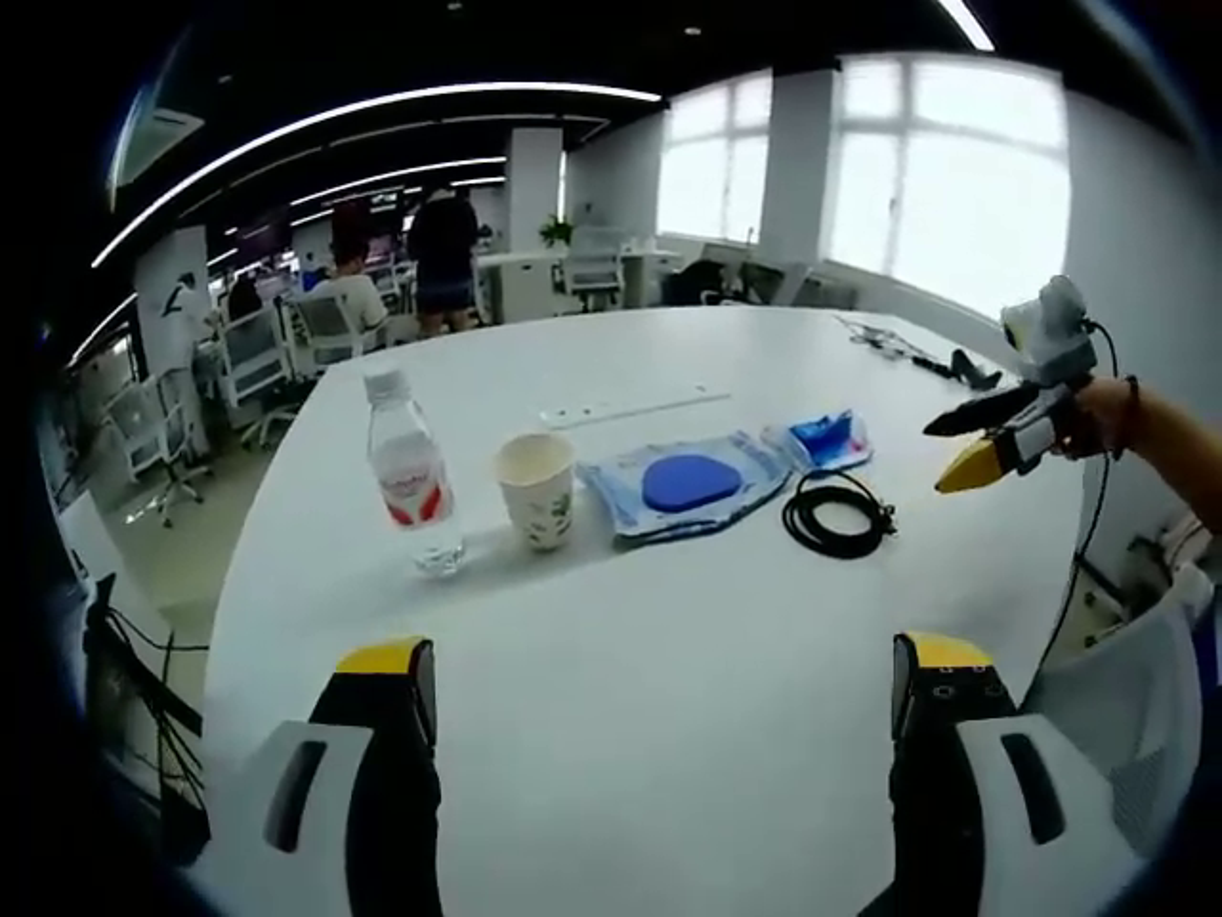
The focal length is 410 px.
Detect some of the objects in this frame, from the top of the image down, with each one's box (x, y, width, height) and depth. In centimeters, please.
green potted plant: [538, 214, 35, 34]; 303.0 cm
office chair: [563, 225, 61, 86]; 297.0 cm
office chair: [296, 294, 92, 80]; 163.1 cm
clear plastic water bottle: [365, 371, 99, 206]; 23.5 cm
small blue plastic packet: [760, 411, 113, 63]; 48.6 cm
blue wet wipes pack: [577, 432, 213, 114]; 43.3 cm
white paper cup: [495, 434, 80, 116]; 34.0 cm
coiled black cable: [781, 472, 116, 88]; 38.4 cm

